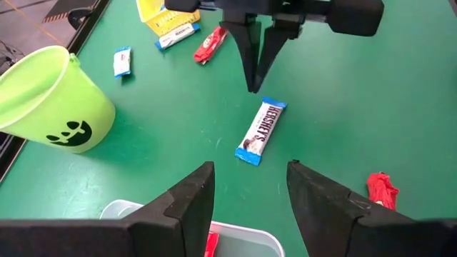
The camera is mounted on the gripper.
- What is the remaining forward travel for the fingers to reach the red candy bar seen at [213, 41]?
- Roughly 33.4 centimetres.
- gripper to the red candy bar seen at [213, 41]: go left or go right?
- Left.
- End effector frame, image vertical: up or down toward the red candy bar seen at [213, 41]?
- Up.
